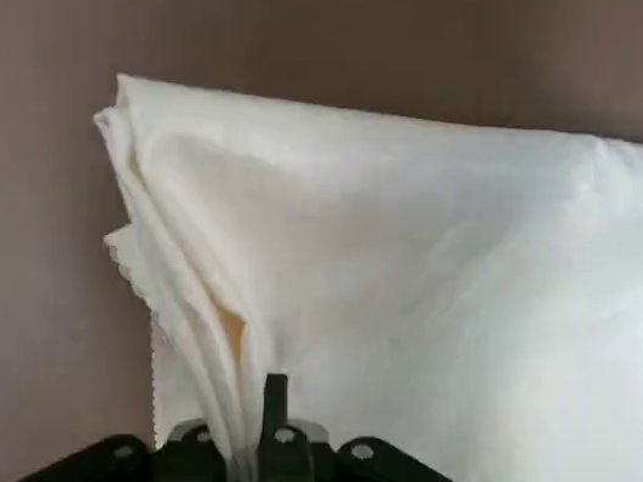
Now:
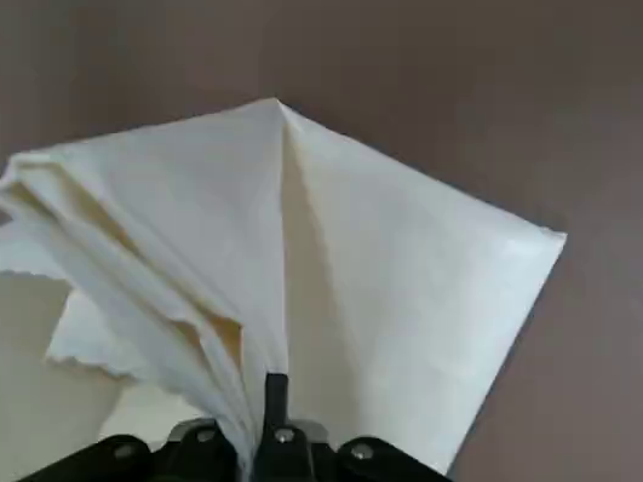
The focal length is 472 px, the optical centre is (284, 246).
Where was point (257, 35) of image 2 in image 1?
[511, 62]
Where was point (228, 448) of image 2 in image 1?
on the gripper
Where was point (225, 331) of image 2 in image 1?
moved
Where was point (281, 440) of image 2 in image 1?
on the gripper
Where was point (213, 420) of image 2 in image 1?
on the gripper
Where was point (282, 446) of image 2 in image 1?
on the gripper
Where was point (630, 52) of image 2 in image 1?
out of view
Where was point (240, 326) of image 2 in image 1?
moved
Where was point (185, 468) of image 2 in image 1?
on the gripper
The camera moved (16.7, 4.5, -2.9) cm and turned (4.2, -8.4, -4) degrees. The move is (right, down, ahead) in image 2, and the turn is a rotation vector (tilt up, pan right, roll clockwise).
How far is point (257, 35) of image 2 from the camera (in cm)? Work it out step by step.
Match in image 1: (511, 62)
Lens distortion: small
Corrected for the turn = (511, 62) rotated by (-4.2, 8.4, 4) degrees = (608, 106)
Disparity in x = 608 - 257 = 351 px
Pixels from centre = 608 - 284 = 324 px
Depth = (focal length · move right - pixels from centre · move ahead) / disparity = (472 · 16.7 - 324 · (-2.9)) / 351 = (7882.4 - (-939.6)) / 351 = 8822 / 351 = 25.1 cm
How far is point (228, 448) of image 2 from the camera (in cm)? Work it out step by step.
Match in image 1: it moves with the camera, so can't triangulate
Depth ≈ 11.3 cm
